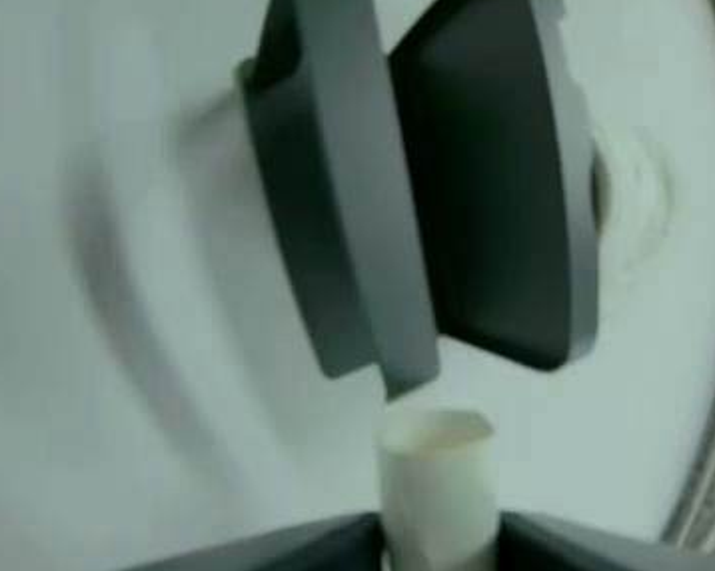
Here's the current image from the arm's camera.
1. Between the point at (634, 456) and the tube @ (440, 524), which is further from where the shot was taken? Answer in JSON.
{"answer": "point at (634, 456)"}
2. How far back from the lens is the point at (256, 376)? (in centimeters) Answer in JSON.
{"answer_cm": 15.6}
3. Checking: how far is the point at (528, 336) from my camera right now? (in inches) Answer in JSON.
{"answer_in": 4.3}
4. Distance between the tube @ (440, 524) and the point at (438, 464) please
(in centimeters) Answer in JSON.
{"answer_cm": 1.8}
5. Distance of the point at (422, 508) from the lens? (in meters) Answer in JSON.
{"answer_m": 0.062}
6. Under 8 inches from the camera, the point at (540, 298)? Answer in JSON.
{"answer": true}
